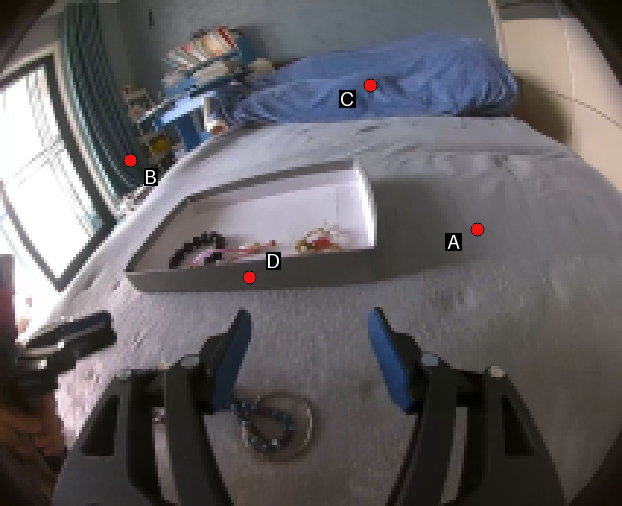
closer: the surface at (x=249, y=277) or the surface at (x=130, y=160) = the surface at (x=249, y=277)
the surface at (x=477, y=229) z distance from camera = 8.0 inches
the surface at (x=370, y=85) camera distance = 28.7 inches
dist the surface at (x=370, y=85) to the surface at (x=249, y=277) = 35.6 inches
